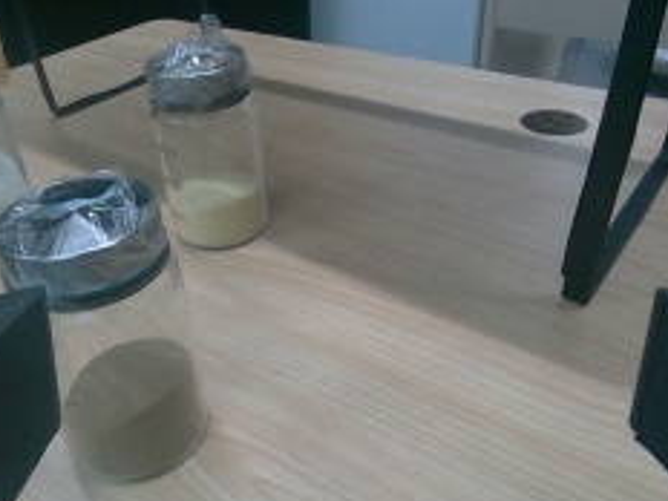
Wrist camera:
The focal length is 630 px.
gripper opening for the foil lid at (197, 73) = 54 mm
distance from camera to the foil lid at (197, 73) = 327 mm
